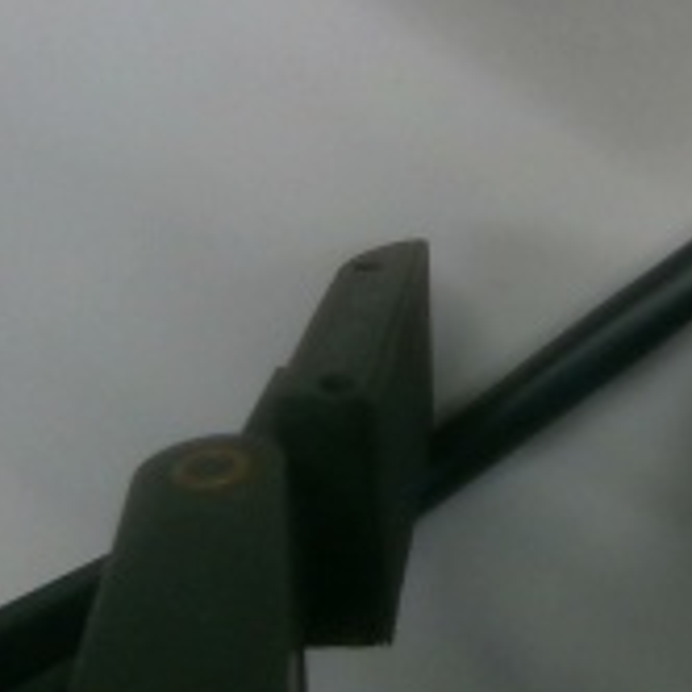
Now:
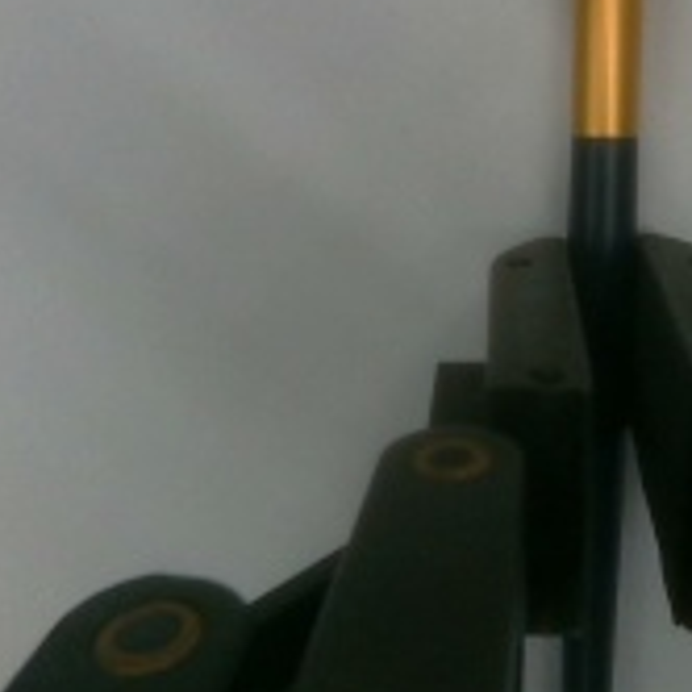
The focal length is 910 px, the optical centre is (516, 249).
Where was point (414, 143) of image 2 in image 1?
[527, 283]
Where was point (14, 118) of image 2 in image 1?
[127, 316]
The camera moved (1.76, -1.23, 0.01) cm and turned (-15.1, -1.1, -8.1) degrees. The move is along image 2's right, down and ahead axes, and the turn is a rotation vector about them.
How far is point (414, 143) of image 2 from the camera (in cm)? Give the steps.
Match in image 1: (527, 283)
Lens distortion: small
Without the rotation = (527, 283) rotated by (15.1, 1.1, 8.1) degrees = (557, 43)
Parallax in x = 557 - 414 = 143 px
Pixels from centre = 557 - 516 = 41 px
Depth = (focal length * move right - pixels from centre * move ahead) / parallax = (910 * 1.76 - 41 * 0.01) / 143 = (1601.6 - 0.41) / 143 = 1601.19 / 143 = 11.2 cm
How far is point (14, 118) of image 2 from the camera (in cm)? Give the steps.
Match in image 1: (127, 316)
Lens distortion: small
Without the rotation = (127, 316) rotated by (15.1, 1.1, 8.1) degrees = (150, 19)
Parallax in x = 150 - 14 = 136 px
Pixels from centre = 150 - 516 = -366 px
Depth = (focal length * move right - pixels from centre * move ahead) / parallax = (910 * 1.76 - (-366) * 0.01) / 136 = (1601.6 - (-3.66)) / 136 = 1605.26 / 136 = 11.8 cm
